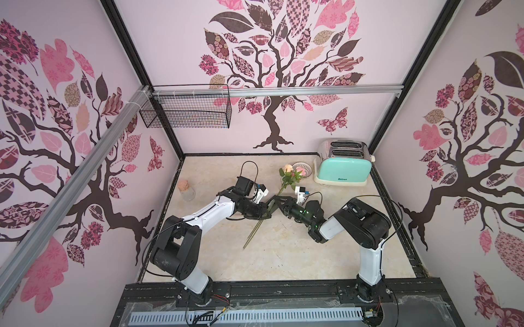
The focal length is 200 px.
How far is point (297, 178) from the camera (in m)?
1.016
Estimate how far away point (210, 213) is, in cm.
54.6
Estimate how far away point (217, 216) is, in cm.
56.4
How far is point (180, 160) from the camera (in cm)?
125.8
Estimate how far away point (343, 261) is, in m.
0.839
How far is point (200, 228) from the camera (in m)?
0.484
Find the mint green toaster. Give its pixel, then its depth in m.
(339, 166), 1.006 m
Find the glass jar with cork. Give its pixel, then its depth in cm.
(188, 193), 98.8 cm
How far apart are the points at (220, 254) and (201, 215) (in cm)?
41.6
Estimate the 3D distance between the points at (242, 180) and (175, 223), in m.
0.309
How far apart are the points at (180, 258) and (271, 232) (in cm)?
52.5
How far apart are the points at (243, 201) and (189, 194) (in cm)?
43.2
